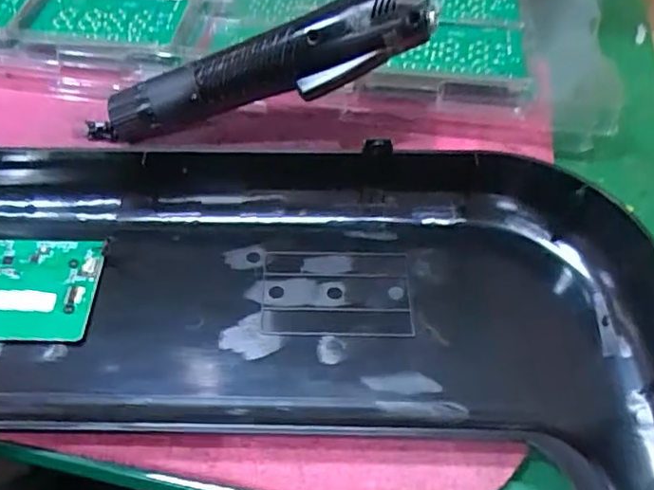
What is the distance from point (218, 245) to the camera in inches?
12.82

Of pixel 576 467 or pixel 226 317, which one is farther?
pixel 226 317

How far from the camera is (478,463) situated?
10.33 inches

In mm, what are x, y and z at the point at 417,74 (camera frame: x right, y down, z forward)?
(56, -107, 382)

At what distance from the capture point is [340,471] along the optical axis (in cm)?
25.8

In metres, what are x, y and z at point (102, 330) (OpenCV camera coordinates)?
(-0.111, 0.042, 0.290)

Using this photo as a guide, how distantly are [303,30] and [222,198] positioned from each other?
0.334 ft

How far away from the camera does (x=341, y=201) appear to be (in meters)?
0.332

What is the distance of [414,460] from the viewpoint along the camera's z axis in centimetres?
26.2

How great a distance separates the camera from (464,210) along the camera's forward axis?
331 millimetres

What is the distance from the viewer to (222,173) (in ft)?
1.056

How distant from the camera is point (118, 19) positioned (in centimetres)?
42.4

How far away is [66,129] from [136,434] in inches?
8.89

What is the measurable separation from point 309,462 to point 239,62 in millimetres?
222

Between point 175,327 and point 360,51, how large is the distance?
178 millimetres

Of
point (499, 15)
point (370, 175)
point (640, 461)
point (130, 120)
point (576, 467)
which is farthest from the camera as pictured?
point (499, 15)

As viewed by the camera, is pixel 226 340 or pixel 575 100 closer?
pixel 226 340

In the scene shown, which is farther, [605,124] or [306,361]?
[605,124]

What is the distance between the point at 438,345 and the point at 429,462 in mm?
57

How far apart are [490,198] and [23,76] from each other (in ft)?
1.065

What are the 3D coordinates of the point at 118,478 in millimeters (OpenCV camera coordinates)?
(-93, 104, 264)

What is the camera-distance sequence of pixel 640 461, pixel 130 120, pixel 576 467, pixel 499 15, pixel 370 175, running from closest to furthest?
pixel 576 467 < pixel 640 461 < pixel 370 175 < pixel 130 120 < pixel 499 15

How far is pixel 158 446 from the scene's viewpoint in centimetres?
25.9
